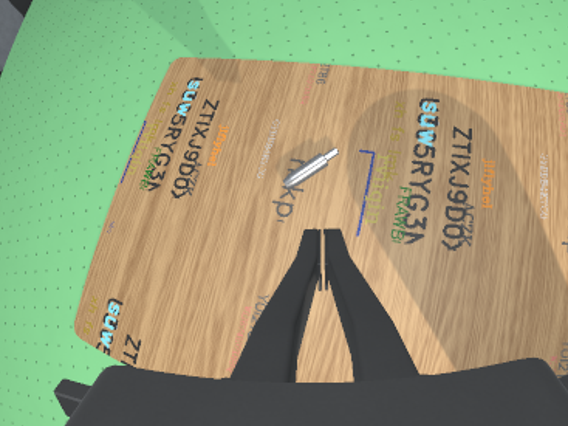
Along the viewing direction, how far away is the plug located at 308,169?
Depth: 10 in.
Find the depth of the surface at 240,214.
Looks like 11 in.
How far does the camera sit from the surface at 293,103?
The surface at 293,103 sits about 11 in away.
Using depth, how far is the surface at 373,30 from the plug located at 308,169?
Somewhere around 6 in.
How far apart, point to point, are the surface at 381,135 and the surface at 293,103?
They're about 3 in apart.
